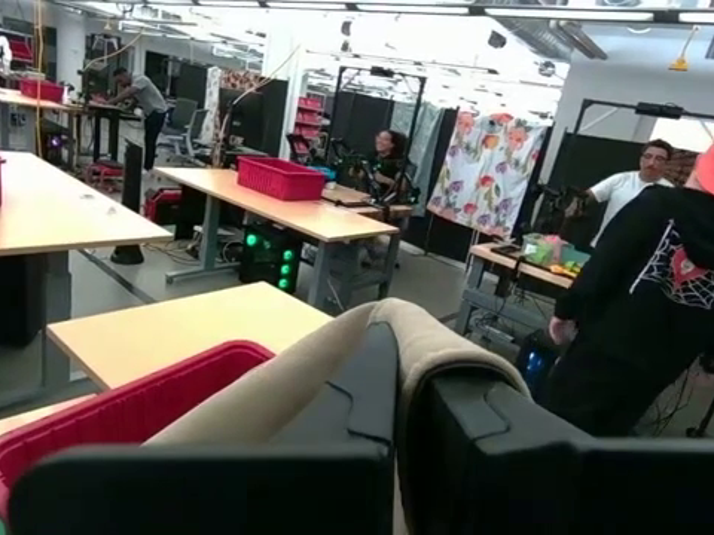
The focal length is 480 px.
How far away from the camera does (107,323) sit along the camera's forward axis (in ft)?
4.062

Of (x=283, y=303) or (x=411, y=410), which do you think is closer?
(x=411, y=410)

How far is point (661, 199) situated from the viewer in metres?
1.460

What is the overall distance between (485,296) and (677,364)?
1.929m

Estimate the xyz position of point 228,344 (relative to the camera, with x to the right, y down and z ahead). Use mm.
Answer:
(-235, 139, 867)

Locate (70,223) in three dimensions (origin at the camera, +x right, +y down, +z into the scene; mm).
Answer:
(-1360, -208, 2221)

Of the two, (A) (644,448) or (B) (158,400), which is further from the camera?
(B) (158,400)

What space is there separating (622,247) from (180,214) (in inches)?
133.05

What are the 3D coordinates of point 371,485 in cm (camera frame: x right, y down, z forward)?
(0.1, 1.5, 3.4)

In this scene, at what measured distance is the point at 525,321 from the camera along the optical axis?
3.306 meters

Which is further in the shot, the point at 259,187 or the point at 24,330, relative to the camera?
the point at 259,187

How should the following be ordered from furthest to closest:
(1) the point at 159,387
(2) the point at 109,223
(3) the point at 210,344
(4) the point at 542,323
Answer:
(4) the point at 542,323 > (2) the point at 109,223 > (3) the point at 210,344 > (1) the point at 159,387

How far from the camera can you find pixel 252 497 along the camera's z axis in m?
0.034

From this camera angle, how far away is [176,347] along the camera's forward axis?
1.188 meters

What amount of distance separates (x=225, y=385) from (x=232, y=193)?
8.217ft

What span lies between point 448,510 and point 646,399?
1796mm

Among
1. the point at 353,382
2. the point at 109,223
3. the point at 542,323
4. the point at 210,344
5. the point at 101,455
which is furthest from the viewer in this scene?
the point at 542,323

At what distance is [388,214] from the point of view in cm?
355.9

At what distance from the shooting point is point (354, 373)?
0.251ft

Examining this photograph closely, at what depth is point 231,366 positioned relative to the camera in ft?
2.836

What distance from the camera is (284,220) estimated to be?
9.285ft

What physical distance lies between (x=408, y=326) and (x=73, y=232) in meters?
2.386

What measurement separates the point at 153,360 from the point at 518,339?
290.1 cm
